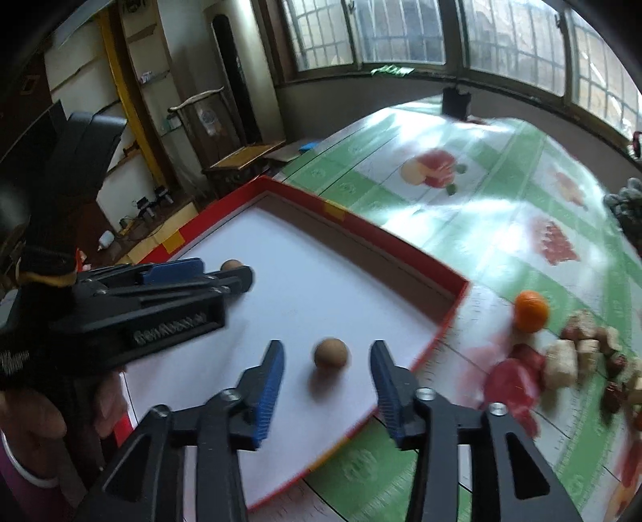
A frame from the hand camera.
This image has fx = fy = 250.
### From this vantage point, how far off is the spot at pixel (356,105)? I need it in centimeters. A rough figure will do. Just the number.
124

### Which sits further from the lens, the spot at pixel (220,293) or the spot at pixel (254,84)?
spot at pixel (254,84)

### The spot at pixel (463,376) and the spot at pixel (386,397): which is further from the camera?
spot at pixel (463,376)

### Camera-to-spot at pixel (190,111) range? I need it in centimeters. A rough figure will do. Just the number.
110

